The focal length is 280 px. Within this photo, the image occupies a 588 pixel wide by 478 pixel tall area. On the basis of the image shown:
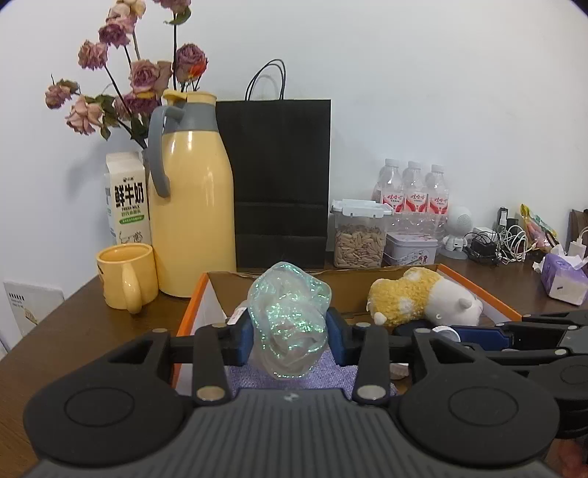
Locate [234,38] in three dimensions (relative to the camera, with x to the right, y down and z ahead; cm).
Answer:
(-13.5, -48.6, 49.8)

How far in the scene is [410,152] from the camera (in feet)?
1.964

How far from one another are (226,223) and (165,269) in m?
0.119

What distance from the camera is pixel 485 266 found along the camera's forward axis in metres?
0.558

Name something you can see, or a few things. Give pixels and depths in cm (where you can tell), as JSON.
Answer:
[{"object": "milk carton", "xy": [126, 198], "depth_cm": 42.7}, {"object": "yellow mug", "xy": [126, 275], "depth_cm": 31.0}, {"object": "black paper bag", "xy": [281, 176], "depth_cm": 49.8}, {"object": "crumpled iridescent clear wrap", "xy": [289, 324]}, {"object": "tin", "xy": [412, 248], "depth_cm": 52.4}, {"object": "orange cardboard box", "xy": [191, 313], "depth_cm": 22.7}]

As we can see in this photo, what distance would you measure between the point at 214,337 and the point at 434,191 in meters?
0.645

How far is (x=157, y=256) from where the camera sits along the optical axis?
0.386m

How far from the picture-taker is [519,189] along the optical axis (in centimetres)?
63.2

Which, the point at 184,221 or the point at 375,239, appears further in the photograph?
the point at 375,239

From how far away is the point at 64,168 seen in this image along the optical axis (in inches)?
21.74

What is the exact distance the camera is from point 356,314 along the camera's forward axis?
36.0 cm

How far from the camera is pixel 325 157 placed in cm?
48.3

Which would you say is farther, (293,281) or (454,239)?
(454,239)

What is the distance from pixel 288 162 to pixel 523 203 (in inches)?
30.24

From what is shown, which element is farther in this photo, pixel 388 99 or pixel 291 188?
pixel 388 99

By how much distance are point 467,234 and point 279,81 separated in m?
0.599

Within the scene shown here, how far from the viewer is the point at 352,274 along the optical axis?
0.346 metres

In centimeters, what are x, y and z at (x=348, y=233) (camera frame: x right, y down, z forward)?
(10.6, -2.4, 51.7)
